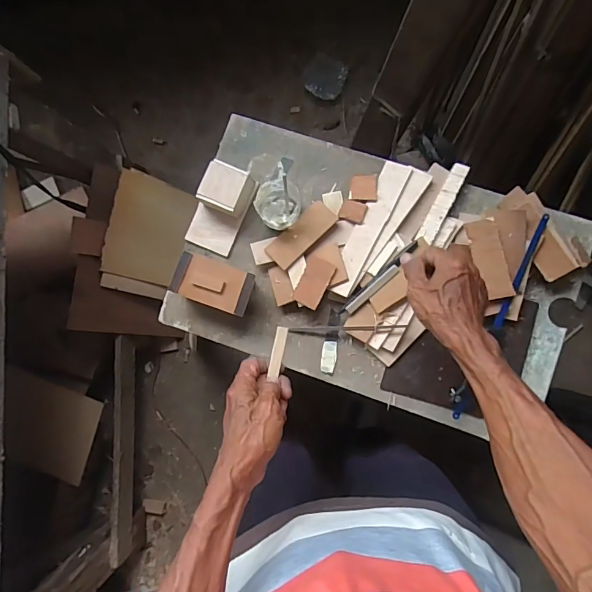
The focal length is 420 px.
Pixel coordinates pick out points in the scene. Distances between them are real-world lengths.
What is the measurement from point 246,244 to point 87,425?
0.732m

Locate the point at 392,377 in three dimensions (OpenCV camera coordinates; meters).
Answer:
(0.141, 0.118, 0.609)

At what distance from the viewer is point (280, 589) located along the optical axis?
1.179 feet

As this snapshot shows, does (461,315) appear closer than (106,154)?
Yes

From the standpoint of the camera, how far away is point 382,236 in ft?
1.980

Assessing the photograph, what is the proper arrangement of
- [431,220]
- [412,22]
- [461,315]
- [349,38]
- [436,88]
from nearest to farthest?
[461,315] → [431,220] → [412,22] → [436,88] → [349,38]

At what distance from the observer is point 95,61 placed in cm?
127.0

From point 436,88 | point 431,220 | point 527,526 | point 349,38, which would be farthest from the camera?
point 349,38

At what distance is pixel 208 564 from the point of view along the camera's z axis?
33.9 cm

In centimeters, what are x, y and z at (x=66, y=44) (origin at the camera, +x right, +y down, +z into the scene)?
(-69.1, -75.7, 125.8)

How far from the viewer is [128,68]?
1.268 metres

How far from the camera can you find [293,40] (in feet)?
4.024

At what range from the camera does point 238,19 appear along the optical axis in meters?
1.187

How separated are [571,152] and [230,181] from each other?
0.715 m

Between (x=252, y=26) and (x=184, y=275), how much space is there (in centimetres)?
96.0

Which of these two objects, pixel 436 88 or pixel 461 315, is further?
pixel 436 88

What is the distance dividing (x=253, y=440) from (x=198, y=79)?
1.184 m

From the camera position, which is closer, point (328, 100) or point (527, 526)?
point (527, 526)

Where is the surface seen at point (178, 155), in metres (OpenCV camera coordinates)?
(-0.348, -0.413, 1.233)

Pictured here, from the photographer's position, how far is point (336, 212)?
2.069 ft

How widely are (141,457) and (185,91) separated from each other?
1.084m

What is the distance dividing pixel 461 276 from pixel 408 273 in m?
0.065

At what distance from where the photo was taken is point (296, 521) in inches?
17.94
